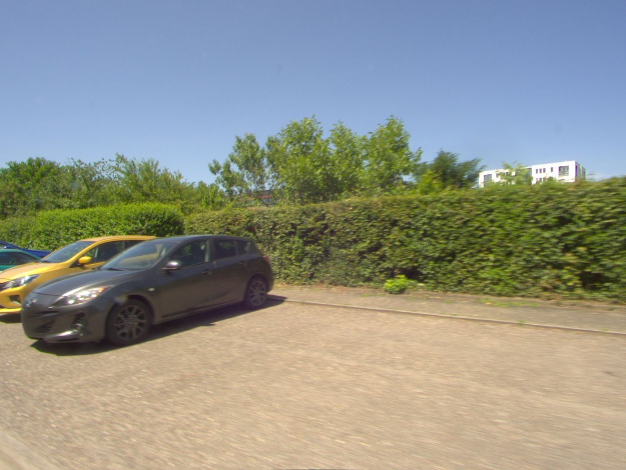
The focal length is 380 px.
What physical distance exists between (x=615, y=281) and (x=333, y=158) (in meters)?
6.75

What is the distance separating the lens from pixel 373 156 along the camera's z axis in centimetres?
1001

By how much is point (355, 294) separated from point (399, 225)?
69.6 inches

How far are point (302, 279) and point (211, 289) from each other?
378 centimetres

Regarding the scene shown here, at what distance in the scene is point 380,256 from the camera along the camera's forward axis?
8904 millimetres

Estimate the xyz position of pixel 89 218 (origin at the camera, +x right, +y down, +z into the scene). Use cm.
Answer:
(-876, -61, 1509)

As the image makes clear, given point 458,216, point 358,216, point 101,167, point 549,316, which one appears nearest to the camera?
point 549,316

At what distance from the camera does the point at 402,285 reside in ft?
27.5

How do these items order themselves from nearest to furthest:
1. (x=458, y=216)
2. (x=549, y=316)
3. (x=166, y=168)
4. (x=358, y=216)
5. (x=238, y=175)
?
(x=549, y=316) → (x=458, y=216) → (x=358, y=216) → (x=238, y=175) → (x=166, y=168)

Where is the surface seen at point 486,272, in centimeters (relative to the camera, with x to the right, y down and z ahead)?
(342, 72, 753)

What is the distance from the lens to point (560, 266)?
706 cm

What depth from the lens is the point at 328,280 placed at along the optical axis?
381 inches

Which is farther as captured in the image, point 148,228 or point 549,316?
point 148,228

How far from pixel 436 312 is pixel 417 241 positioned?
202 centimetres

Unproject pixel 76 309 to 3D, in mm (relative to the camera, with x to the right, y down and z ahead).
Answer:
(-3031, 921, 4913)

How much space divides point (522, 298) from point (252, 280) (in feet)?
16.8

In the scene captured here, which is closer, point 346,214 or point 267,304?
point 267,304

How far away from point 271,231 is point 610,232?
754cm

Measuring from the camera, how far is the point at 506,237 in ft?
24.0

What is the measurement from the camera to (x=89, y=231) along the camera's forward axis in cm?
1504

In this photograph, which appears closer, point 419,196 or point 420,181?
point 419,196

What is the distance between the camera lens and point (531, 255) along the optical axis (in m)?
7.11

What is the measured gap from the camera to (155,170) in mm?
21086
